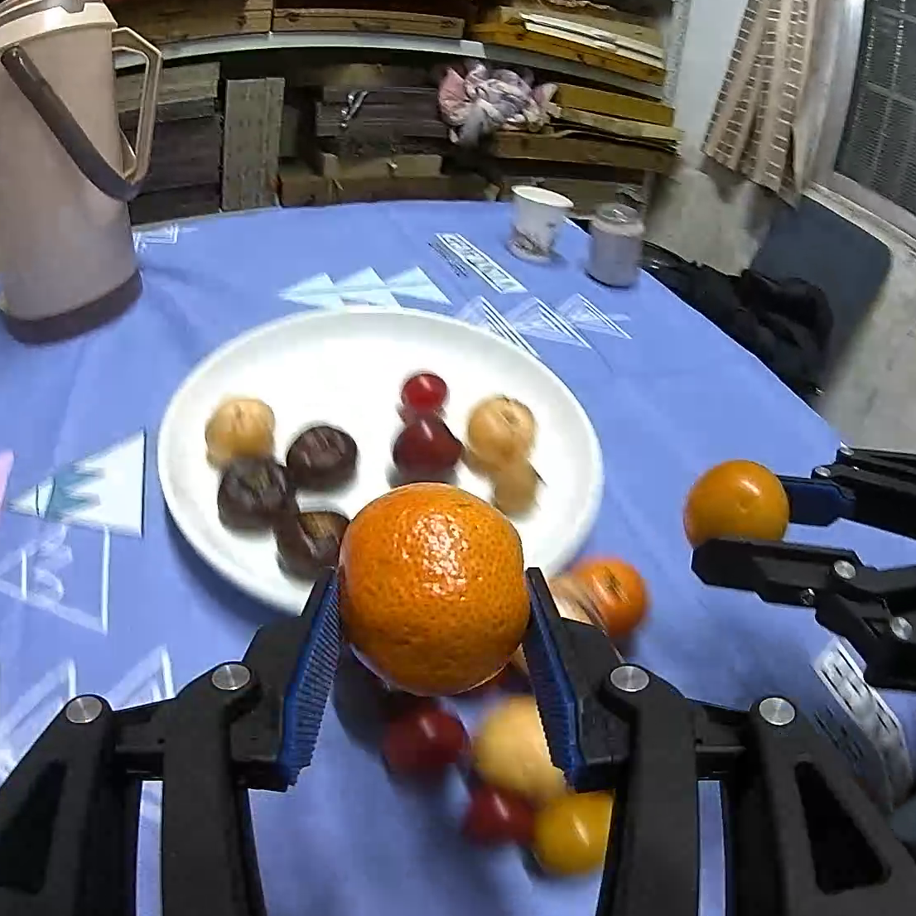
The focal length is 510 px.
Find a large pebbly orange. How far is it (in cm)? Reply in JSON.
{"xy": [435, 589], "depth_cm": 9.2}
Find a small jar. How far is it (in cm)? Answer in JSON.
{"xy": [614, 245], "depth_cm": 53.2}
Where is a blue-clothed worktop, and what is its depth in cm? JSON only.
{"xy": [679, 402], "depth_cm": 40.1}
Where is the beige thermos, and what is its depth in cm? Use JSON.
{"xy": [54, 162], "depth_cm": 28.6}
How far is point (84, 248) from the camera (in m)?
0.358
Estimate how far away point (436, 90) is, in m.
1.200
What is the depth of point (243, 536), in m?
0.248
